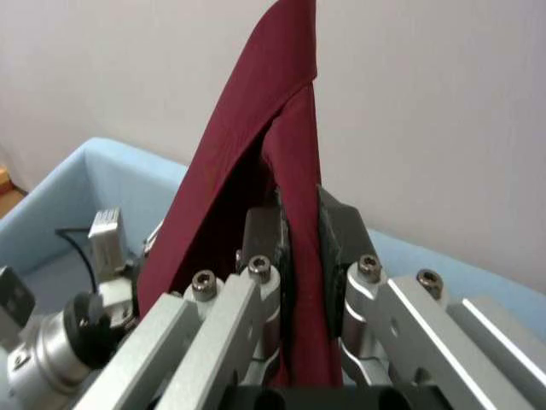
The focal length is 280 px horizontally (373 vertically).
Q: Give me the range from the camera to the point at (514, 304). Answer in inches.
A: 23 in, roughly.
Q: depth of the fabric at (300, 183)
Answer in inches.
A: It's roughly 5 in from the lens.
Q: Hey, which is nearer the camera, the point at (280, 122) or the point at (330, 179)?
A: The closer one is the point at (280, 122).
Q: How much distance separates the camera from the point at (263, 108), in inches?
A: Somewhere near 5 in.
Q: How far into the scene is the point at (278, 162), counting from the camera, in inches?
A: The depth is 5 in.
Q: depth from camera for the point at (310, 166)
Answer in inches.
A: That's 5 in.
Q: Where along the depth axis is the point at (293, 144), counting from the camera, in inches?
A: Around 5 in.
